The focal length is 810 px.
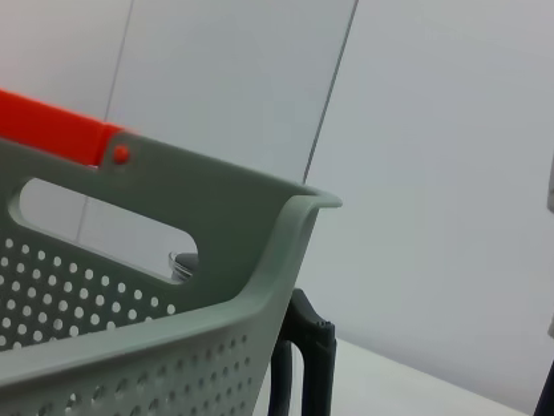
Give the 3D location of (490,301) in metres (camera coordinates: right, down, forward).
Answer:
(0.226, 0.099, 0.874)

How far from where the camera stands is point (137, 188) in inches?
15.33

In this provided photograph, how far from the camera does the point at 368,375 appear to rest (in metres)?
0.810

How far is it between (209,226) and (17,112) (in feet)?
0.397

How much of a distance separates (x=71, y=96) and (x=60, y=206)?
3.20 inches

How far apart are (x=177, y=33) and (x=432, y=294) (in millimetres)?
417

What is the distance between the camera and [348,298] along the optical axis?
0.937m

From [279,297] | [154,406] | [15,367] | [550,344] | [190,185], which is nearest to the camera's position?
[15,367]

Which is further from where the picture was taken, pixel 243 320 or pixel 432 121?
pixel 432 121

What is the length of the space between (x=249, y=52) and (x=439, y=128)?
237 millimetres

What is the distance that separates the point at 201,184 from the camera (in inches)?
14.82

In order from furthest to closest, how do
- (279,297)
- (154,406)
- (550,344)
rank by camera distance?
1. (550,344)
2. (279,297)
3. (154,406)

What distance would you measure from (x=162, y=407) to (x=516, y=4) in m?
0.734

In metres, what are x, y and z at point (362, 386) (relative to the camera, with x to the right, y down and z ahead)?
(0.081, 0.169, 0.767)

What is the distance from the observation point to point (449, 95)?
0.884 meters

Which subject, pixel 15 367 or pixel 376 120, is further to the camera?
pixel 376 120

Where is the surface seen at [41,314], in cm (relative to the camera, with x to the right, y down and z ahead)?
(-12.1, 5.5, 40.7)

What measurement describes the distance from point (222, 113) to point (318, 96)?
0.199 meters

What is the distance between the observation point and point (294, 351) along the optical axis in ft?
1.737

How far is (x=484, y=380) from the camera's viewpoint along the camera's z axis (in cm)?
88.1

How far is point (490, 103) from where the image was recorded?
0.870 meters

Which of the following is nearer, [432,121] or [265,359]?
[265,359]

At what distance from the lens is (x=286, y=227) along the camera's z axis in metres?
0.281
